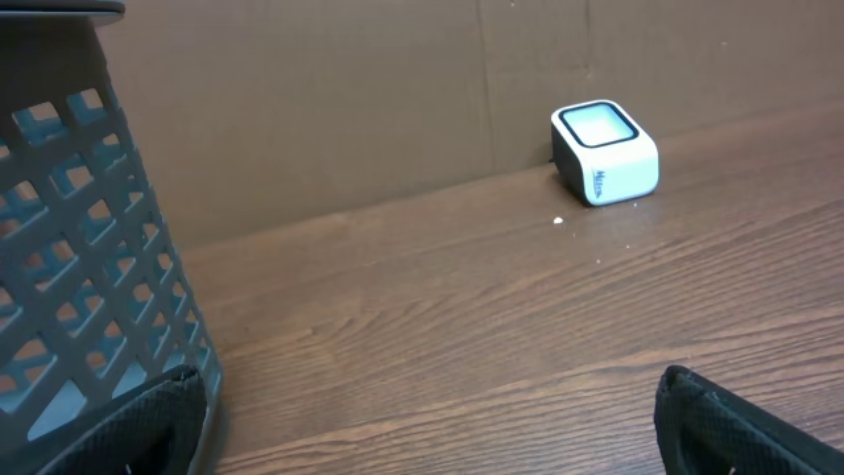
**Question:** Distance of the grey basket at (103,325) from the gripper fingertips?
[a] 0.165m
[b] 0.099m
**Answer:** a

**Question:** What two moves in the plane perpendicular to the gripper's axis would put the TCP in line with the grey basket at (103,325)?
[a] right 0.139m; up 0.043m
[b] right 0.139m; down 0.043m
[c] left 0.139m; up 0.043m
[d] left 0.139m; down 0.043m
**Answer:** d

